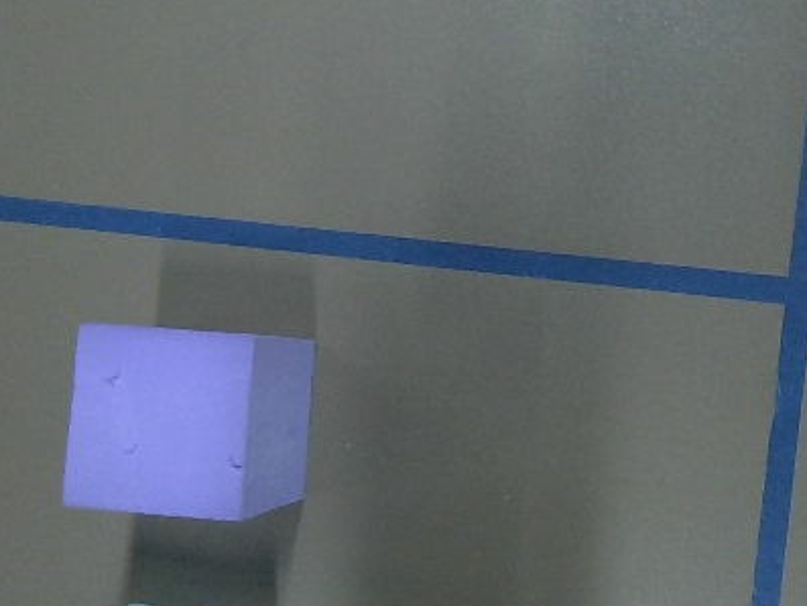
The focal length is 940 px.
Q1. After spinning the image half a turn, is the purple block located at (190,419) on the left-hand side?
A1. No

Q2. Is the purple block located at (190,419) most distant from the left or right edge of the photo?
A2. Right

